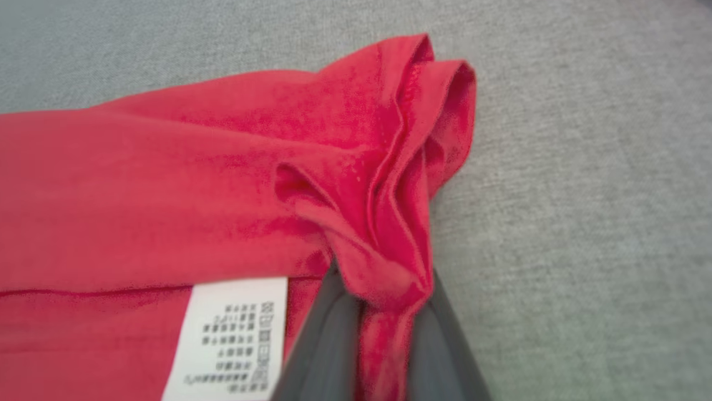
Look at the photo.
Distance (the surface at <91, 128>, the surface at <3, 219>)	4.0cm
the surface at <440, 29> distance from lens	12.8cm
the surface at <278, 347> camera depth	8.2cm
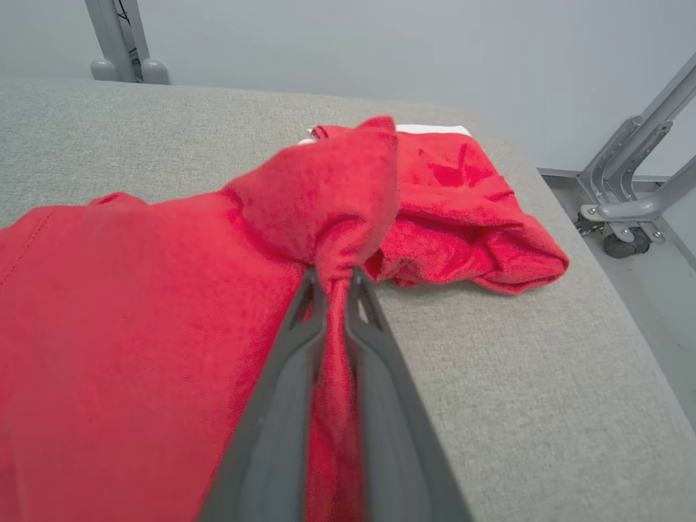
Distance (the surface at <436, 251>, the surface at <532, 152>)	74.0cm
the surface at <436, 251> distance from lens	19.7cm
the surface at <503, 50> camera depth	60.7cm
